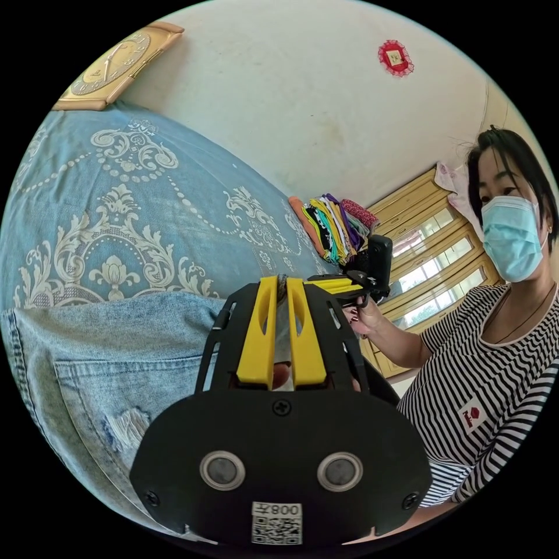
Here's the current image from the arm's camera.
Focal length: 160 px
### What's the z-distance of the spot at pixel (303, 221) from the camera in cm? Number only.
91.5

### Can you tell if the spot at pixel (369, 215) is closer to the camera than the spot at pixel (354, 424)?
No

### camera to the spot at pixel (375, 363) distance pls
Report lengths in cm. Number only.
162.4

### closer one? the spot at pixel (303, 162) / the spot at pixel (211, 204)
spot at pixel (211, 204)

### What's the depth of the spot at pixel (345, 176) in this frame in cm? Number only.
102.6

